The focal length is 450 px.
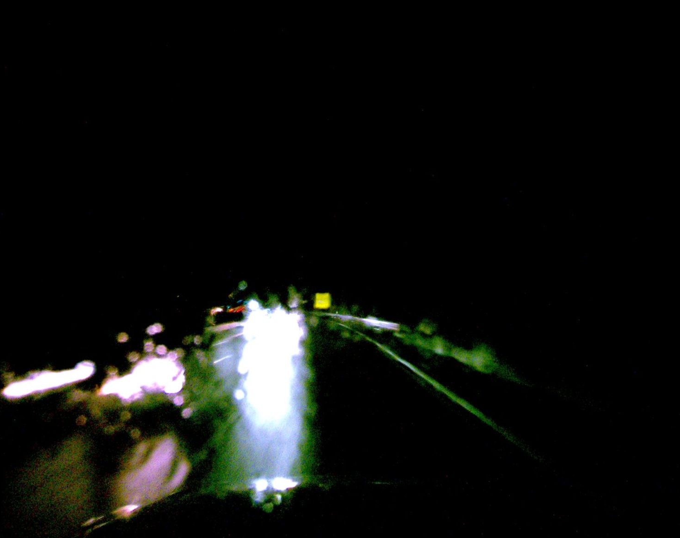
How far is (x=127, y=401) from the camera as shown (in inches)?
264

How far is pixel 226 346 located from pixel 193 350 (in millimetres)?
2078

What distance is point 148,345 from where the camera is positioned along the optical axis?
7309mm

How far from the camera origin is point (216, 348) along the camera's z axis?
9153 mm

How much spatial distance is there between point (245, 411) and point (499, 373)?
4471mm

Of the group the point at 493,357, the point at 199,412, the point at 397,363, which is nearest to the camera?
the point at 199,412

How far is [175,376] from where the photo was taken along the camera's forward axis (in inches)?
276

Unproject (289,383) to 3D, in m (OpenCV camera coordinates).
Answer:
(-1.07, 2.40, 9.31)

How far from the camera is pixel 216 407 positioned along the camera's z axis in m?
6.90

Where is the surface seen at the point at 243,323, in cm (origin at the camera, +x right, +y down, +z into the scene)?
(-1681, 933, 7662)

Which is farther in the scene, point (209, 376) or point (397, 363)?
point (397, 363)

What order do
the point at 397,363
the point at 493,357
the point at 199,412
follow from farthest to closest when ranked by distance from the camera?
1. the point at 397,363
2. the point at 493,357
3. the point at 199,412

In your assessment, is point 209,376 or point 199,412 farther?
point 209,376

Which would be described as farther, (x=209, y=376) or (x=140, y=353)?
(x=209, y=376)

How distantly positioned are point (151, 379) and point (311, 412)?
8.54 feet

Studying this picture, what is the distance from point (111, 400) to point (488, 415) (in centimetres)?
552

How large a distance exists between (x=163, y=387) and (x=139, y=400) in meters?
0.40

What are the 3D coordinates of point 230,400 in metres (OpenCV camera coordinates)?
(-1.87, 2.22, 7.46)

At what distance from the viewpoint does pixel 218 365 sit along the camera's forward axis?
9415 millimetres

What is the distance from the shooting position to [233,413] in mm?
6504

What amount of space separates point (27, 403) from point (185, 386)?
3541 mm

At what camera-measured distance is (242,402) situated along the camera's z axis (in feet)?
23.4

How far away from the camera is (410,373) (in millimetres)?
10418
